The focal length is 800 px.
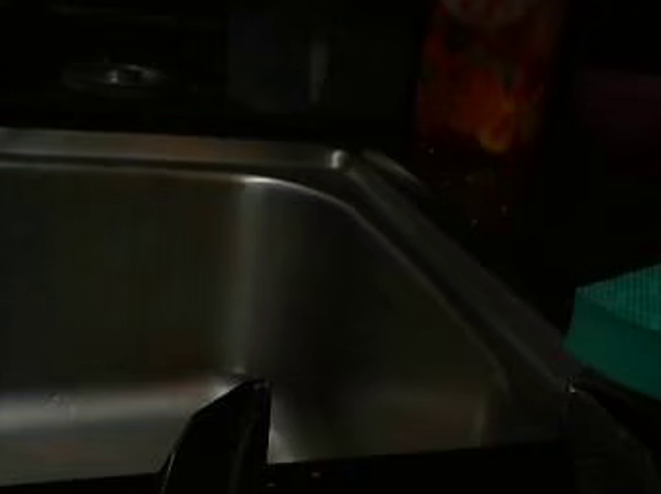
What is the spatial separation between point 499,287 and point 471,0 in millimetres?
239

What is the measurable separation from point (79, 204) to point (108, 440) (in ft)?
0.547

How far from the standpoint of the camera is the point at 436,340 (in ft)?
1.340

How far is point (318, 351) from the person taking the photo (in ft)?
1.788

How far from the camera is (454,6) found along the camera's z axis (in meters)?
0.547

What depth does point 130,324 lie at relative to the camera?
0.574 metres

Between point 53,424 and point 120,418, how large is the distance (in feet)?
0.149

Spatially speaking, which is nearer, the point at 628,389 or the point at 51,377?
the point at 628,389

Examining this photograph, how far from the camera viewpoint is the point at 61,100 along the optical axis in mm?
555

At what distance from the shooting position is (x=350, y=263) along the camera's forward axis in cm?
51.6

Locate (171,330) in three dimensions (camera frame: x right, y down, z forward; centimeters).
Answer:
(-11.7, 6.1, 58.2)

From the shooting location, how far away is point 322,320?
542mm

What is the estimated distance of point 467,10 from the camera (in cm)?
54.1

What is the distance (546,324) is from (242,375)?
0.303 m

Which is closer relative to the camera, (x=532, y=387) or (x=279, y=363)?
(x=532, y=387)

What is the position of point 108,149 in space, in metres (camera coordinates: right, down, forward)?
(-0.151, -0.066, 0.547)

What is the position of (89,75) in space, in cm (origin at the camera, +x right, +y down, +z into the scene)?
(-17.4, -12.4, 58.4)

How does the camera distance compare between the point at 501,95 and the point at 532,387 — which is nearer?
the point at 532,387

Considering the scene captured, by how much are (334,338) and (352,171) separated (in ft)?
0.408

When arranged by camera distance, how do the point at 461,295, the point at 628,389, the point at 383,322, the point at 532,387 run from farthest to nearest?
the point at 383,322 > the point at 461,295 > the point at 532,387 > the point at 628,389

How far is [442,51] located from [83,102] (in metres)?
0.252

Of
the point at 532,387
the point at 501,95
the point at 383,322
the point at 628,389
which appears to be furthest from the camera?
the point at 501,95

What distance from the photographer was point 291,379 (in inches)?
22.34
